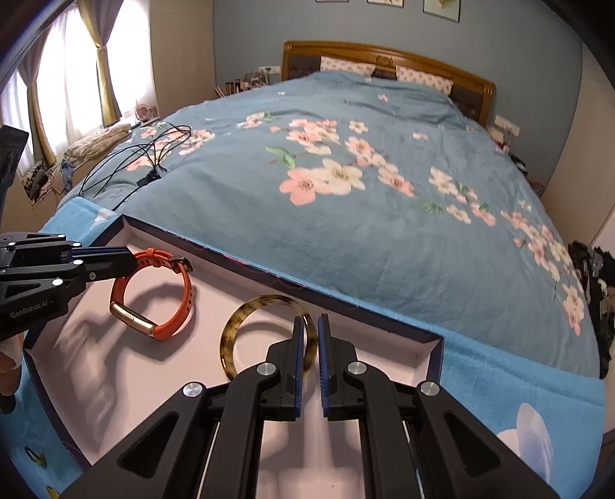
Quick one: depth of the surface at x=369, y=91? 45.4 in
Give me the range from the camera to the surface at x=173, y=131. 28.3 in
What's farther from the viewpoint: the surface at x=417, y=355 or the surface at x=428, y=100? The surface at x=428, y=100
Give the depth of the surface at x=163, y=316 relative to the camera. 6.0 in
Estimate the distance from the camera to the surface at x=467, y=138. 33.4 in
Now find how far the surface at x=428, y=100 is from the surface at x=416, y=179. 45.8 in
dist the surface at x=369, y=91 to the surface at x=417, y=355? 61.9 in
